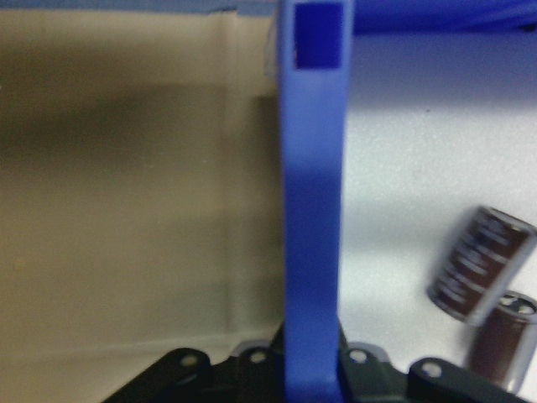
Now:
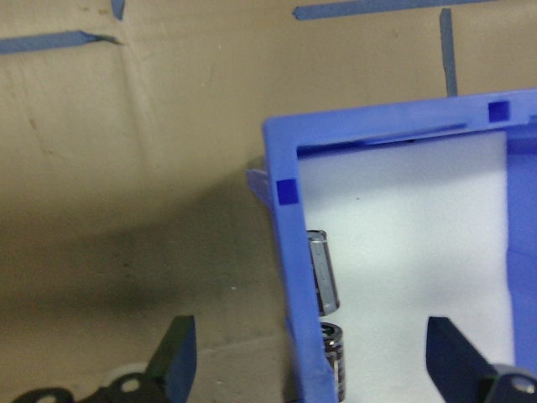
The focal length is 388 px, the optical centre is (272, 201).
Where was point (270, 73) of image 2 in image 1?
out of view
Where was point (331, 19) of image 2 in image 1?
out of view
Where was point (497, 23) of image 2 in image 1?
out of view
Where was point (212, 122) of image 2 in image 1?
out of view
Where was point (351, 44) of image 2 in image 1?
out of view
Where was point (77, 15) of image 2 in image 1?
out of view
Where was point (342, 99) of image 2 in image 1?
out of view
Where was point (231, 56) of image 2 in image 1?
out of view
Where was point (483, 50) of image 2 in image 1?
out of view
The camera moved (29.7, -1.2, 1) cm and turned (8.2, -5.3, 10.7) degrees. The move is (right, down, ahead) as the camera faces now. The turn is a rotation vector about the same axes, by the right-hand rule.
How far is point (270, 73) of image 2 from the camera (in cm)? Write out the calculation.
Match in image 1: out of view, so can't triangulate
Estimated depth ≈ 29.0 cm
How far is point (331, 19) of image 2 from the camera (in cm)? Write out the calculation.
Match in image 1: out of view, so can't triangulate
Estimated depth ≈ 29.1 cm
